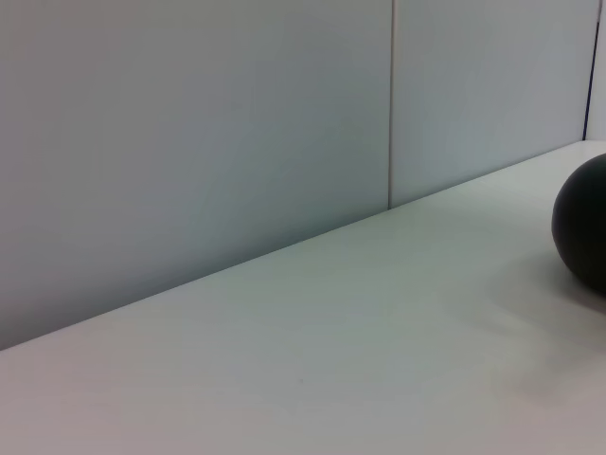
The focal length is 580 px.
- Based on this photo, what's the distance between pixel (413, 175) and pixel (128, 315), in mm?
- Roughly 324 mm
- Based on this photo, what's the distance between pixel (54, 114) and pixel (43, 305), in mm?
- Roughly 126 mm
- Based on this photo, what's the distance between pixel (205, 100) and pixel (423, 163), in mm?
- Roughly 265 mm
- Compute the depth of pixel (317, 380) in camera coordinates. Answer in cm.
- Roughly 31.2 cm
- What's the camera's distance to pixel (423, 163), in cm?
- Roughly 59.5 cm
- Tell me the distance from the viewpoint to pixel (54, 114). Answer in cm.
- Roughly 35.8 cm
